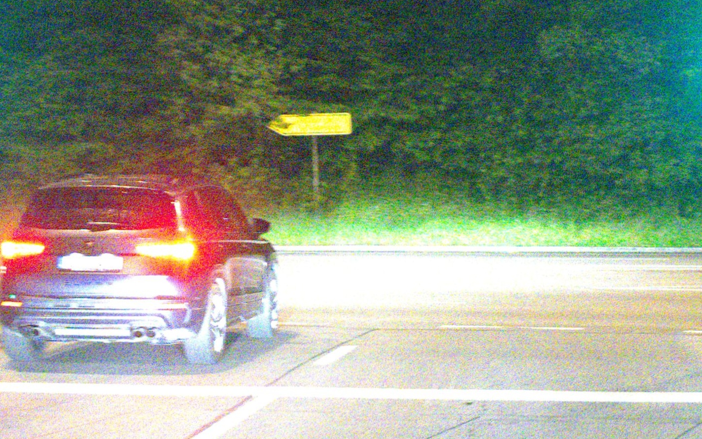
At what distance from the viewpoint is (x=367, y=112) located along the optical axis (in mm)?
41768

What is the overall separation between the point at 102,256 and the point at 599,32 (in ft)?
88.7

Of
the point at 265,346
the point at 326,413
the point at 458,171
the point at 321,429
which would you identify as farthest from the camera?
the point at 458,171

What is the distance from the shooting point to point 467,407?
38.6ft

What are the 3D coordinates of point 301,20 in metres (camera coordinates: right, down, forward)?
(-1.27, -5.05, 43.59)

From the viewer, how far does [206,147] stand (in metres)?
42.6

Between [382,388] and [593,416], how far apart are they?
76.6 inches

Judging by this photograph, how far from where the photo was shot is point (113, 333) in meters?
13.2

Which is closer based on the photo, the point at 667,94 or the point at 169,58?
the point at 667,94

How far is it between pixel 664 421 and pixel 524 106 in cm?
3076

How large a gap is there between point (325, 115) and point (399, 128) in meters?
2.05

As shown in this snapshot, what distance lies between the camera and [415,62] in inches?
1710

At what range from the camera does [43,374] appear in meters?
13.6

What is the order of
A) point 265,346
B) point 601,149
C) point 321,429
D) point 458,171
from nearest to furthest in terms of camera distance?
point 321,429 → point 265,346 → point 601,149 → point 458,171

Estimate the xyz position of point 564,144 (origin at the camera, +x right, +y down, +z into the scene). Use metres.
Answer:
(5.12, -1.78, 41.02)

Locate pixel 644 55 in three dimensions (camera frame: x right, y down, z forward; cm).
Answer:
(656, -364, 3831)

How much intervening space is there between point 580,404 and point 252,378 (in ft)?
9.10

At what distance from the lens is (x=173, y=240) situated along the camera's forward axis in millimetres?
13347

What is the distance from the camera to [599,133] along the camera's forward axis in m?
40.1

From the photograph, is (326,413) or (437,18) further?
(437,18)

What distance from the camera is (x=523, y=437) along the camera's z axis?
10.4 metres

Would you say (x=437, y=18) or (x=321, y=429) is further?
(x=437, y=18)

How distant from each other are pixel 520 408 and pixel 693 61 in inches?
1206
